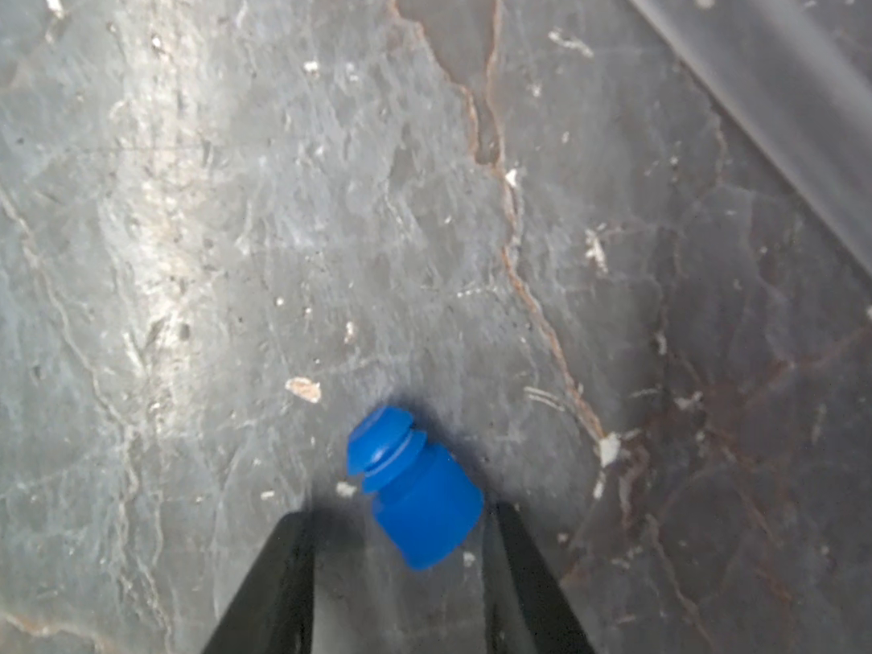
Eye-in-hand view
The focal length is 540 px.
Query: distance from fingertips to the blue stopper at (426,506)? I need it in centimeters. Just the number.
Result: 1.3
